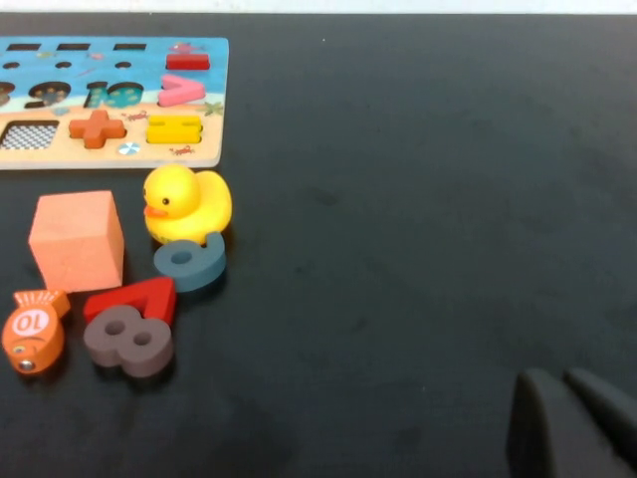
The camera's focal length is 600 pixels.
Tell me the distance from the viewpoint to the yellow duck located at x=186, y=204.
31 centimeters
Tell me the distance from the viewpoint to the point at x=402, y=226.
35 centimeters
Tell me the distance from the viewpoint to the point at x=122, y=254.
32 centimeters
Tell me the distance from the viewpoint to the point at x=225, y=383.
26 centimeters
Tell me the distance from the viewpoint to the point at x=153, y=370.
26 centimeters
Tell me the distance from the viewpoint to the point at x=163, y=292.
29 centimeters
